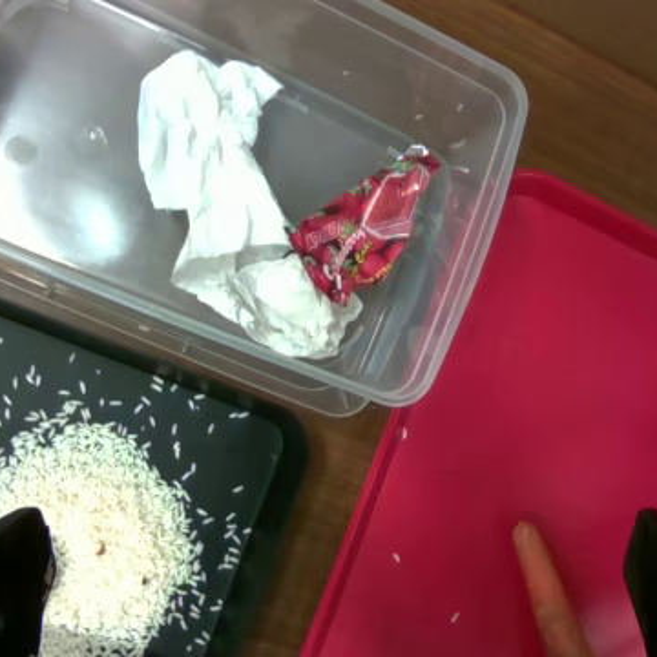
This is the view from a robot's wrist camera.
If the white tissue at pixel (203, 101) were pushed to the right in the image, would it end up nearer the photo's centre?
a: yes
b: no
a: yes

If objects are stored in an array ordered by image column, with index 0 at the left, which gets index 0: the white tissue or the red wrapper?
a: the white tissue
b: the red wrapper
a: the white tissue

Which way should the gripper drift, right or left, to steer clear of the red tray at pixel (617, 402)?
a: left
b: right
a: left

